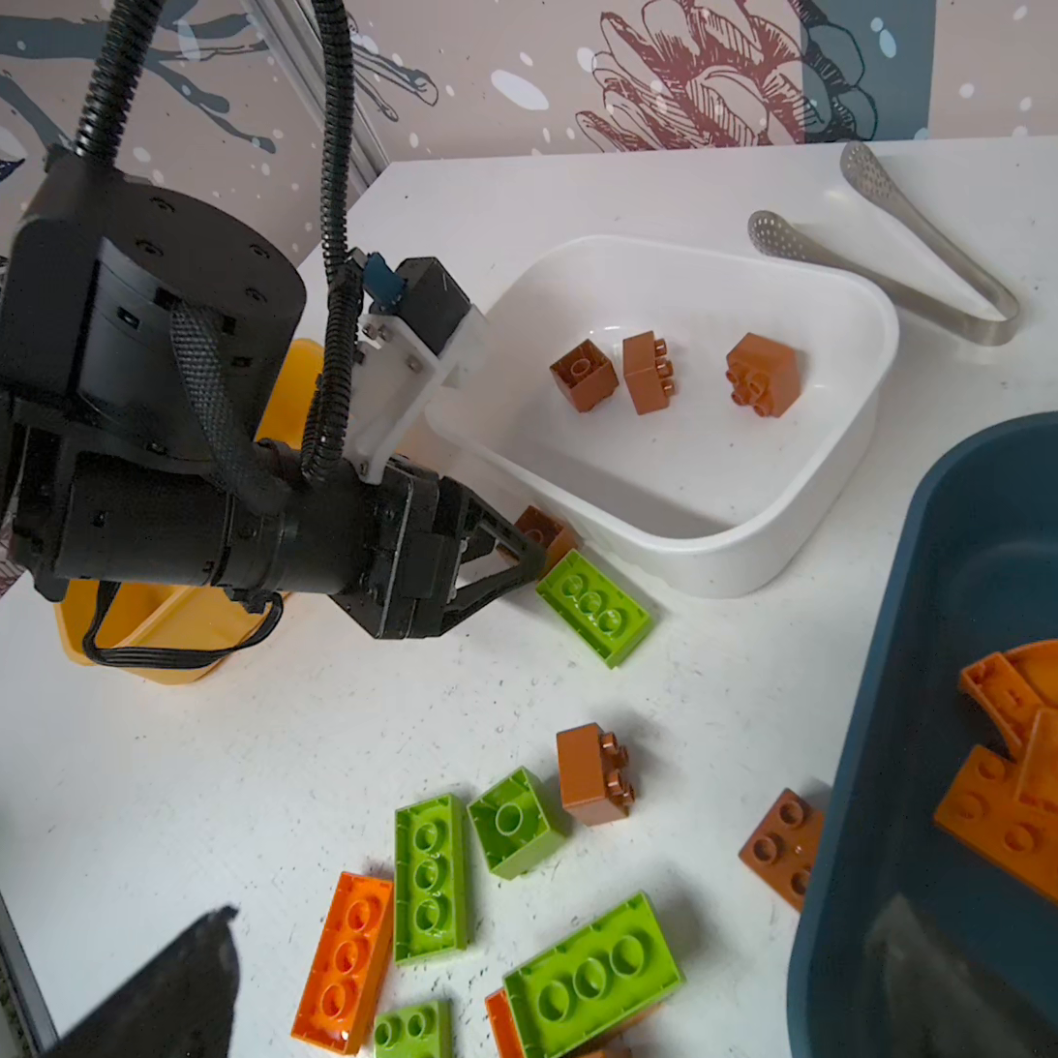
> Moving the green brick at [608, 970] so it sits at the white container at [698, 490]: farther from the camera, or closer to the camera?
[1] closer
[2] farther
2
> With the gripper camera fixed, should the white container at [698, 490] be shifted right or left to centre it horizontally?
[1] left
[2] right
1
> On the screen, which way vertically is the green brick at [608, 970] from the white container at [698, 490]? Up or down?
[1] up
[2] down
2
